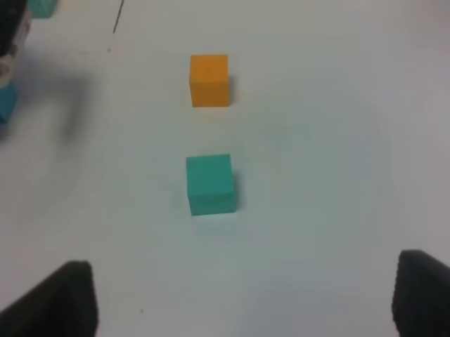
1. Which way is the blue block seen at (x=8, y=94) from the fingertips, left or right, and how far (cm)?
Left: 22.7 centimetres
2. How far would the fingers have to move in a straight line to touch the teal-green cube seen at (x=211, y=193) (cm)?
24.7 centimetres
3. How far should you strafe to line up with the orange block seen at (x=208, y=78) (cm)?
Left: 1.1 centimetres
4. Along the approach direction, how far must the gripper still advance to reach the blue block seen at (x=8, y=94) (cm)?
37.1 centimetres
